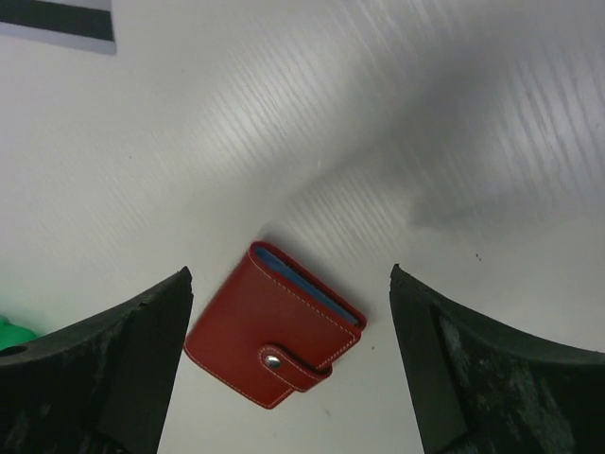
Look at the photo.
I need the width of the red card holder. Measure in millimetres.
about 82 millimeters

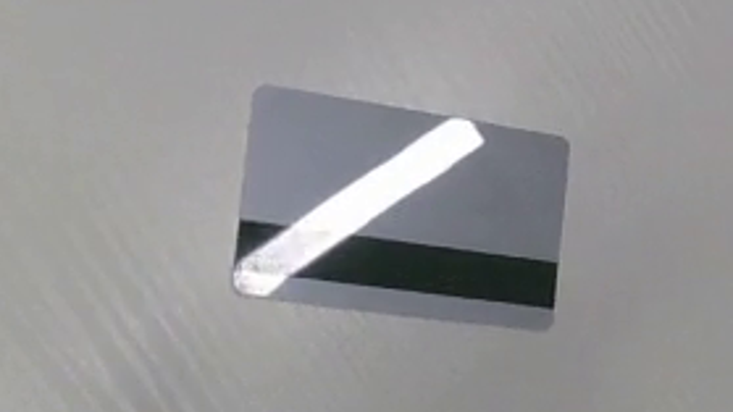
I need the width of the striped grey card. Measure in millimetres.
about 53 millimeters

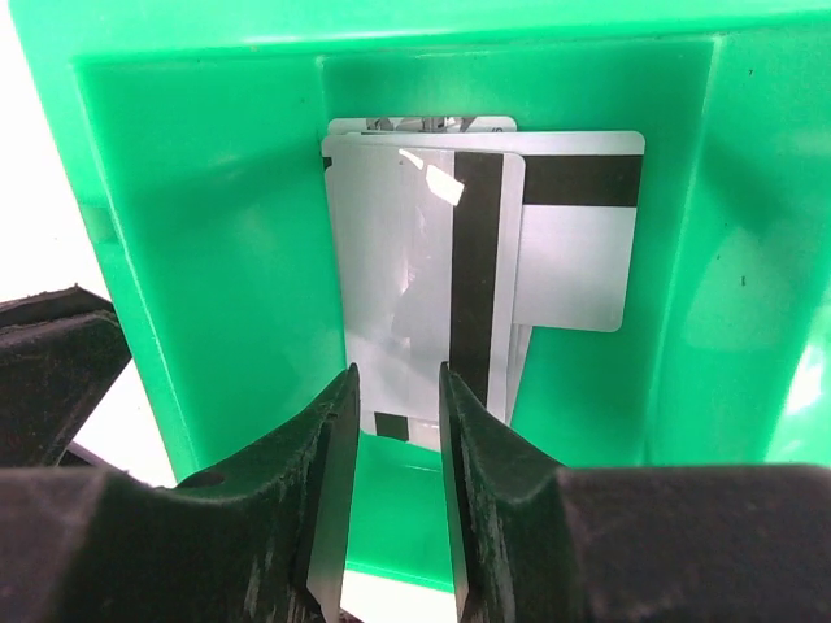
I need the width of the thin silvery plastic card at [425, 219]. Measure in millimetres.
about 53 millimeters

